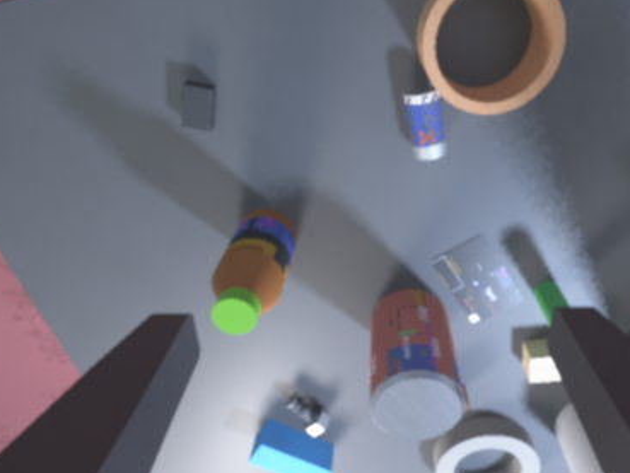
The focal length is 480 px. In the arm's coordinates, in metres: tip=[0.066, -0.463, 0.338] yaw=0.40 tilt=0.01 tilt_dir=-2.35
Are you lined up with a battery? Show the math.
Battery: at (425, 123)
Where the gripper would land: (375, 76)
Offset right in the picture ≈ 0.037 m
Offset up in the picture ≈ -0.029 m
Picture right, in the arm's axes = (cos(yaw), sin(yaw)) = (cos(0.40), sin(0.40)) = (0.921, 0.389)
Picture up, in the arm's axes = (-sin(yaw), cos(yaw)) = (-0.389, 0.921)
Move = offset right * picture right + offset up * picture up = 0.037 * (0.921, 0.389) + (-0.029) * (-0.389, 0.921) = (0.045, -0.012) m
Target = tip + move = (0.066, -0.463) + (0.045, -0.012) = (0.111, -0.475) m
Length of the move = sqrt(0.045^2 + (-0.012)^2) = 0.047 m
Lined up (within 0.02 m)? 0.047 >= 0.02, so no
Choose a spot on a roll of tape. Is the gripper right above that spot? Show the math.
Roll of tape: at (533, 58)
Where the gripper would land: (375, 76)
Offset right in the picture ≈ 0.111 m
Offset up in the picture ≈ 0.017 m
Picture right, in the arm's axes = (cos(yaw), sin(yaw)) = (cos(0.40), sin(0.40)) = (0.921, 0.389)
Picture up, in the arm's axes = (-sin(yaw), cos(yaw)) = (-0.389, 0.921)
Move = offset right * picture right + offset up * picture up = 0.111 * (0.921, 0.389) + 0.017 * (-0.389, 0.921) = (0.096, 0.059) m
Target = tip + move = (0.066, -0.463) + (0.096, 0.059) = (0.162, -0.404) m
Length of the move = sqrt(0.096^2 + 0.059^2) = 0.113 m
Lined up (within 0.02 m)? 0.113 >= 0.02, so no
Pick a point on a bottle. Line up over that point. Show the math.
Bottle: at (253, 270)
Where the gripper would land: (375, 76)
Offset right in the picture ≈ -0.086 m
Offset up in the picture ≈ -0.117 m
Picture right, in the arm's axes = (cos(yaw), sin(yaw)) = (cos(0.40), sin(0.40)) = (0.921, 0.389)
Picture up, in the arm's axes = (-sin(yaw), cos(yaw)) = (-0.389, 0.921)
Move = offset right * picture right + offset up * picture up = -0.086 * (0.921, 0.389) + (-0.117) * (-0.389, 0.921) = (-0.034, -0.141) m
Target = tip + move = (0.066, -0.463) + (-0.034, -0.141) = (0.032, -0.604) m
Length of the move = sqrt((-0.034)^2 + (-0.141)^2) = 0.145 m
Lined up before the move (within 0.02 m)? 0.145 >= 0.02, so no
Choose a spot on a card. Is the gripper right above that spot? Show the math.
Card: at (477, 279)
Where the gripper would land: (375, 76)
Offset right in the picture ≈ 0.093 m
Offset up in the picture ≈ -0.184 m
Picture right, in the arm's axes = (cos(yaw), sin(yaw)) = (cos(0.40), sin(0.40)) = (0.921, 0.389)
Picture up, in the arm's axes = (-sin(yaw), cos(yaw)) = (-0.389, 0.921)
Move = offset right * picture right + offset up * picture up = 0.093 * (0.921, 0.389) + (-0.184) * (-0.389, 0.921) = (0.157, -0.133) m
Target = tip + move = (0.066, -0.463) + (0.157, -0.133) = (0.223, -0.596) m
Length of the move = sqrt(0.157^2 + (-0.133)^2) = 0.206 m
Lined up (within 0.02 m)? 0.206 >= 0.02, so no
